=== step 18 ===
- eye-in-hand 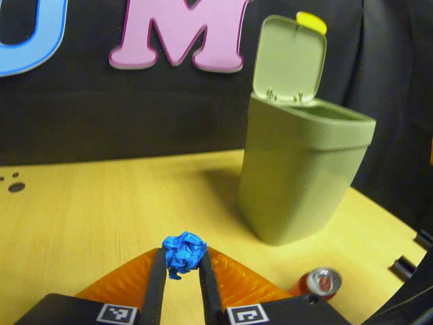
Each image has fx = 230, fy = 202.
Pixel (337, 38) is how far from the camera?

65.8 cm.

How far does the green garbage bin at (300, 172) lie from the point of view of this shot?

33.2 cm.

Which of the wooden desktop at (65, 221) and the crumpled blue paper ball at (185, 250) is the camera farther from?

The wooden desktop.

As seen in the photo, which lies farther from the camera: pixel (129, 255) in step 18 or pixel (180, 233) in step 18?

Pixel (180, 233) in step 18.

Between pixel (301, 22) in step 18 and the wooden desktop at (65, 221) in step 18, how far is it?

92.1 cm.

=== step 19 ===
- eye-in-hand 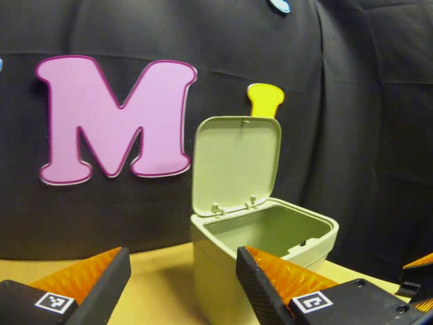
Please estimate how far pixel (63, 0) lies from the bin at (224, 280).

67.2 cm.

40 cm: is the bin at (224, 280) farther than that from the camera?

No.

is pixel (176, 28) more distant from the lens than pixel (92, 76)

Yes.

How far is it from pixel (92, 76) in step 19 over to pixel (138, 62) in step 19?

10.9 cm.

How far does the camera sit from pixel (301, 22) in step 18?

56.1 cm.

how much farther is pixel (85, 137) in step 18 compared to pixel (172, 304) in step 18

25.7 cm.

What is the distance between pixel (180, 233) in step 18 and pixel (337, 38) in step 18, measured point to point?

93.3 cm.

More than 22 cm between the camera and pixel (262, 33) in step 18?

Yes.

